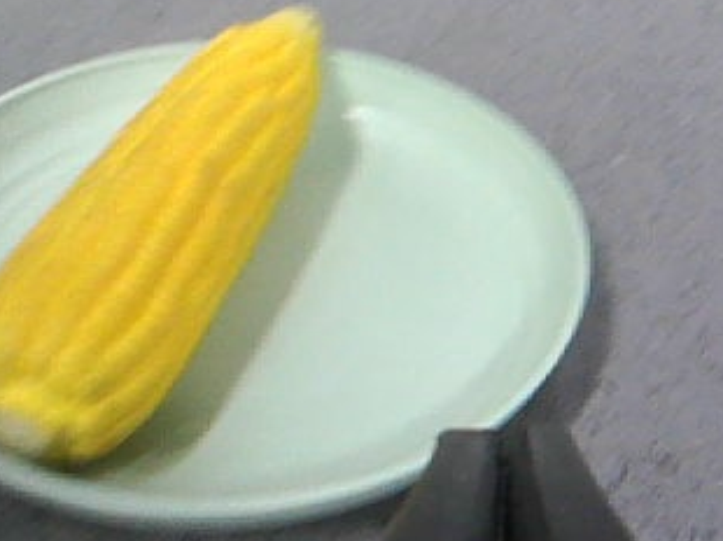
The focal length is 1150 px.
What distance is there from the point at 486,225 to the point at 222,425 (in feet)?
0.349

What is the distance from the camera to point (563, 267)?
32.7 centimetres

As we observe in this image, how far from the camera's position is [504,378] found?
0.978ft

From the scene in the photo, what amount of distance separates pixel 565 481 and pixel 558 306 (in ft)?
0.710

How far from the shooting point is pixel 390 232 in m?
0.358

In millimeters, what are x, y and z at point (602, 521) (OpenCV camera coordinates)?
(20, 21, 94)

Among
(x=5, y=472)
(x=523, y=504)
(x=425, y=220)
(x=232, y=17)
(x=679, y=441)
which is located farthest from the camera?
(x=232, y=17)

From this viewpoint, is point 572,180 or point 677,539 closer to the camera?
point 677,539

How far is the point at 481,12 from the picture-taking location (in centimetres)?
47.8

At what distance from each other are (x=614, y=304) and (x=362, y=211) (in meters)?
0.084

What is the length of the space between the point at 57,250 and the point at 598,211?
0.179 metres

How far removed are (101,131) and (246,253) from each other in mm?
89

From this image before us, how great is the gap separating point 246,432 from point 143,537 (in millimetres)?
35

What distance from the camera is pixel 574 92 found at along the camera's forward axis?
0.436m

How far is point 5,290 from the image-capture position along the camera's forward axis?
28.0 cm

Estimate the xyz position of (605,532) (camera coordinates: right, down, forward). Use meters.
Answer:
(0.020, 0.021, 0.093)

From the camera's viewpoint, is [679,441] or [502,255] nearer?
[679,441]

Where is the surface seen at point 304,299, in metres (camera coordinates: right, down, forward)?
(-0.016, 0.008, 0.337)

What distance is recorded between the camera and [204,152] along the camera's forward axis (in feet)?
1.034

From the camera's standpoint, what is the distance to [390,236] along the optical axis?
357mm

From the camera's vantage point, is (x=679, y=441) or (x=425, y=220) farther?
(x=425, y=220)

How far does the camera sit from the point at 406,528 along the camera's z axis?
9.4cm

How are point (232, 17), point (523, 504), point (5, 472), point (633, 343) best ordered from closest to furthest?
point (523, 504), point (5, 472), point (633, 343), point (232, 17)
